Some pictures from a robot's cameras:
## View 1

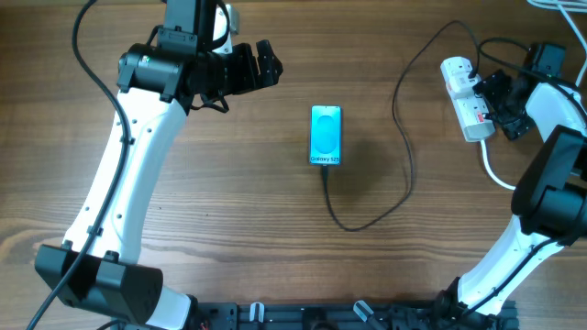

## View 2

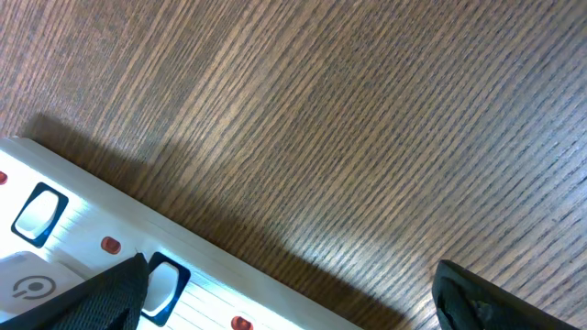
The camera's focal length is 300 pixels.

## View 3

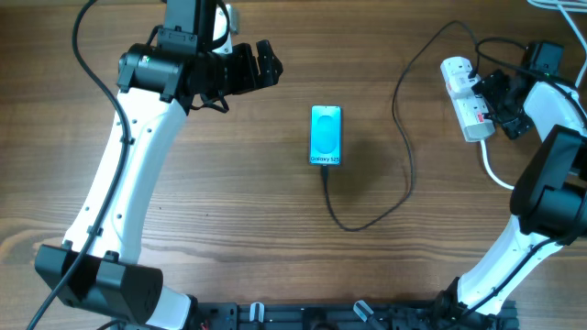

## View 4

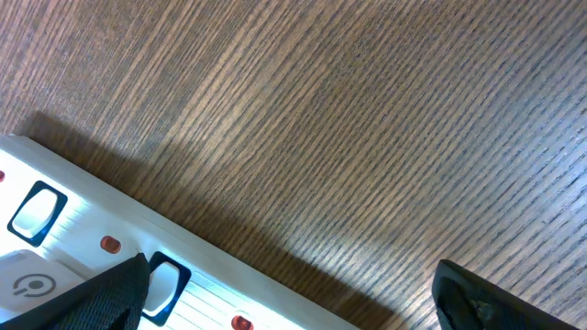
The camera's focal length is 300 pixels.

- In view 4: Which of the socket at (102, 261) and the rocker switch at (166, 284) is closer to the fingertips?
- the rocker switch
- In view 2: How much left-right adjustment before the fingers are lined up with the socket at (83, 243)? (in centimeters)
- left by 7.6 cm
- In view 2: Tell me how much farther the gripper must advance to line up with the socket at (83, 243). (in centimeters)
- 1.4 cm
